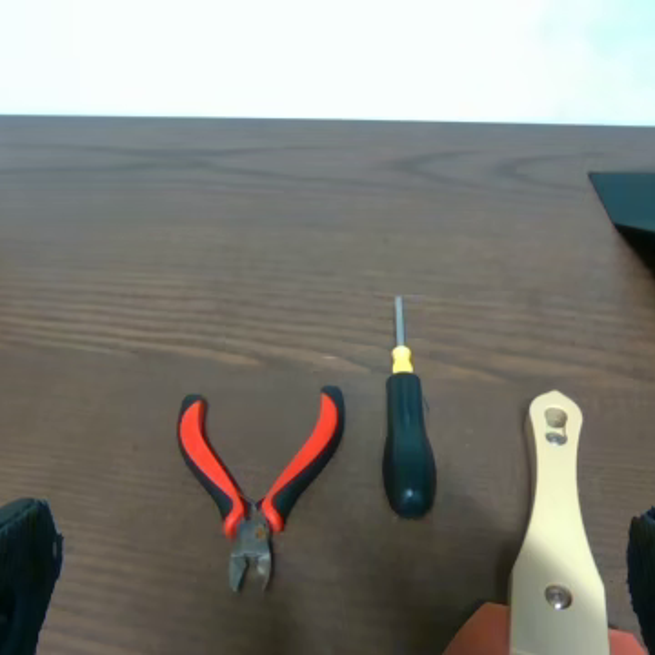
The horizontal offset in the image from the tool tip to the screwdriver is 2.8 cm right.
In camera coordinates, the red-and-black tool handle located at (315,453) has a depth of 28.0 cm.
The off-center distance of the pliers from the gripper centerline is 3.9 cm left.
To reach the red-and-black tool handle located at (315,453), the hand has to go left.
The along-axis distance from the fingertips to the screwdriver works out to 14.2 cm.
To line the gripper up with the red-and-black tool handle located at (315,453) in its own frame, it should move 1.4 cm left and 10.4 cm down.
